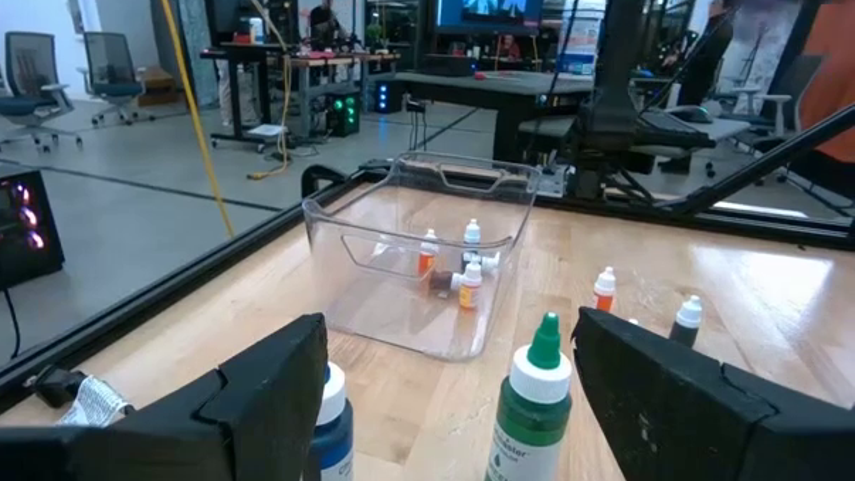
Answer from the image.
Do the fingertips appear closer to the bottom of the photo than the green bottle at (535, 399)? No
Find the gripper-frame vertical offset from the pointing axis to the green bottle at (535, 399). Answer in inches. 3.3 inches down
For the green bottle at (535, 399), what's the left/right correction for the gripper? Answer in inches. 1.9 inches to the right
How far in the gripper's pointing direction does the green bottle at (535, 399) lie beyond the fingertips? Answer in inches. 3.0 inches
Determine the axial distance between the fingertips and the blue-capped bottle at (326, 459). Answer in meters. 0.064 meters
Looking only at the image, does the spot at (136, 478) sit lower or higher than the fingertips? Lower
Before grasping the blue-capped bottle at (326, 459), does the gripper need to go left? Yes
